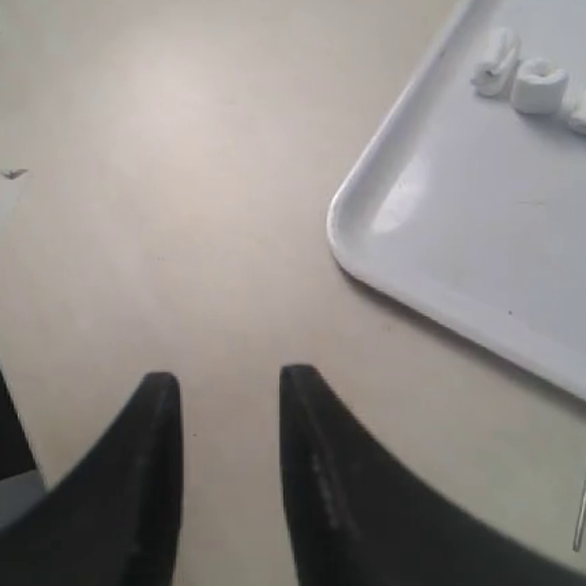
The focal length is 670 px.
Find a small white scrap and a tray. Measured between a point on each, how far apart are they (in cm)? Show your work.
Small white scrap: pixel (499, 59), depth: about 32.7 cm
Tray: pixel (480, 213), depth: about 31.5 cm
Offset across the image: about 7.6 cm
Depth offset = 32.7 - 31.5 = 1.2 cm
Distance = sqrt(offset across the image^2 + depth offset^2) = sqrt(7.6^2 + 1.2^2) = 7.7 cm
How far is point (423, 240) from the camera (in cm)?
31.6
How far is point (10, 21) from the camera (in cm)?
44.7
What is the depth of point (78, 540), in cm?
6.8
